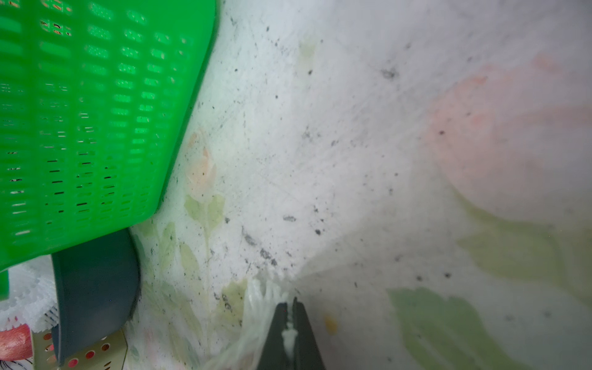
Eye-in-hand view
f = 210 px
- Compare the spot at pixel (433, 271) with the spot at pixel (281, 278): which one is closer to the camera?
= spot at pixel (433, 271)
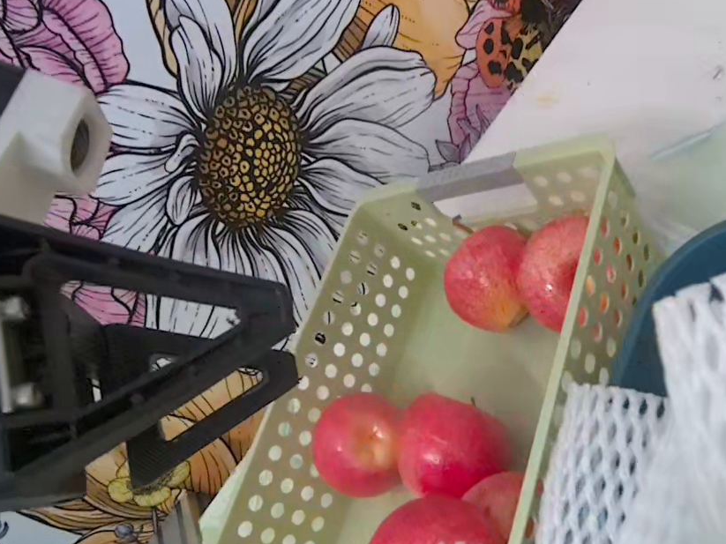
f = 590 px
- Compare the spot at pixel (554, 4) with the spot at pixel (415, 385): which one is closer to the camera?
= spot at pixel (415, 385)
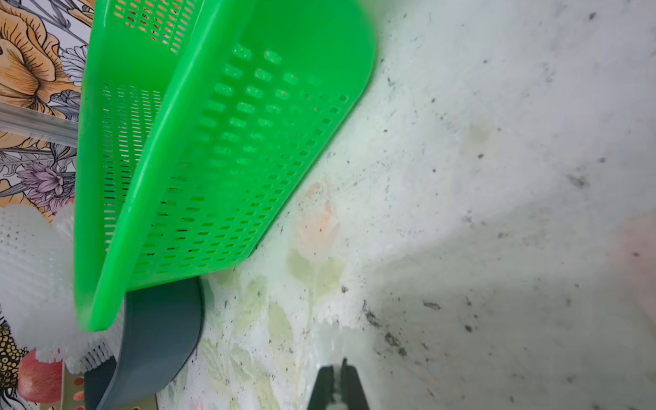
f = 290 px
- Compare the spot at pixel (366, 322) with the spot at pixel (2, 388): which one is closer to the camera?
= spot at pixel (366, 322)
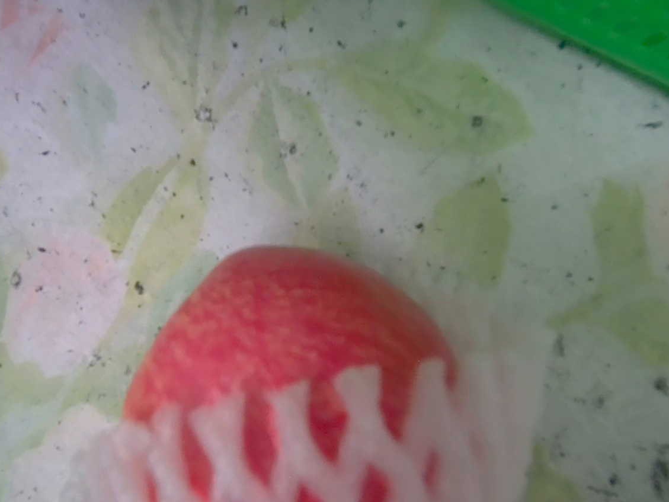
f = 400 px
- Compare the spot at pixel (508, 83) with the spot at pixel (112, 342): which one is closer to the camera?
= spot at pixel (112, 342)
